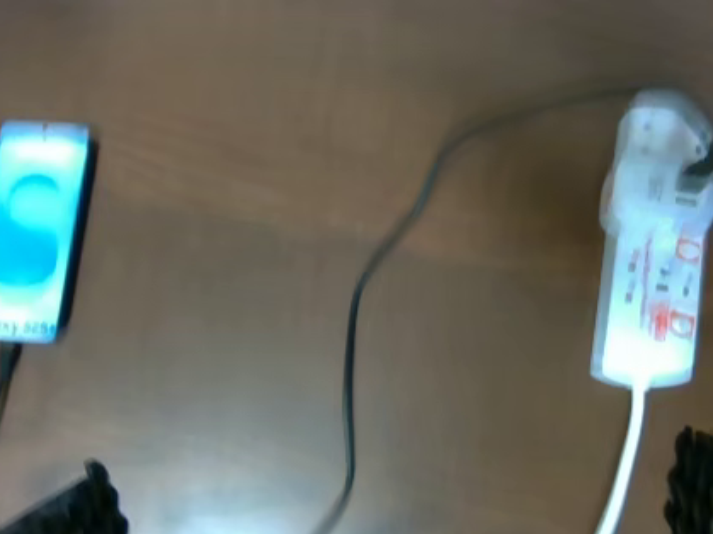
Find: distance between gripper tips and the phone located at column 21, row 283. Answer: 40 cm from the fingertips.
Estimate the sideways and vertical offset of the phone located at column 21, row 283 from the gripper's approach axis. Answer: Go 26 cm left and 8 cm down.
